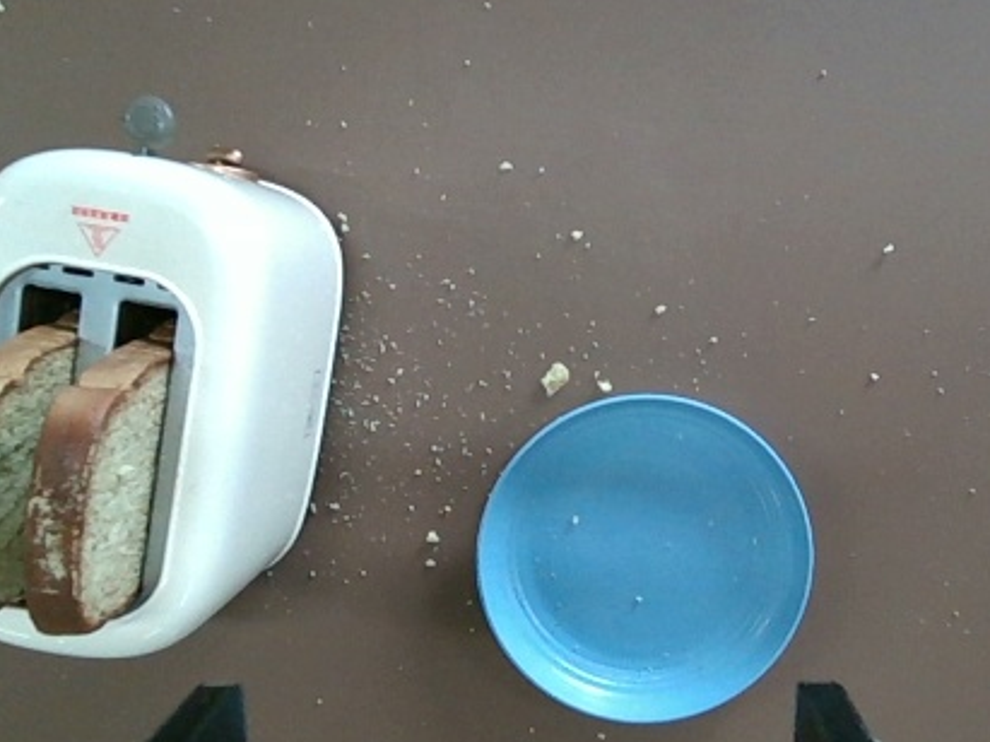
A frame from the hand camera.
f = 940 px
- For my lab report, what is the width of the blue plate? Use inches.
- 7.7 inches, roughly.
- Between the white toaster near (131,242) and the blue plate near (646,545), what's the distance? Use inches.
- roughly 13.0 inches
- If you measured from the camera, would the white toaster or the blue plate be closer?
- The white toaster, I think.
